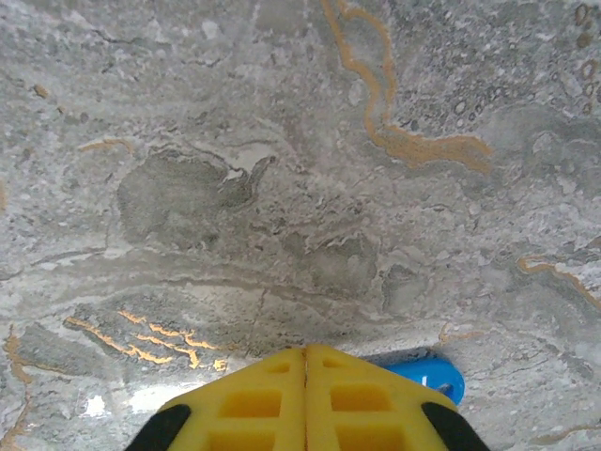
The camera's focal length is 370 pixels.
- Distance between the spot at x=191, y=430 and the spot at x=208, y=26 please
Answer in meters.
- 0.074 m
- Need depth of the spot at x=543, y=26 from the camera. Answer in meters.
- 0.080 m
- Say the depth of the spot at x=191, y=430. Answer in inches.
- 2.2 in
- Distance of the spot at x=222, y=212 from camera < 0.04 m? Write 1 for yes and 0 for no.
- 0
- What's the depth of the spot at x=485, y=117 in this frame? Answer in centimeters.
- 8.5 cm
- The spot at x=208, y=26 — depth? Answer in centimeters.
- 7.4 cm
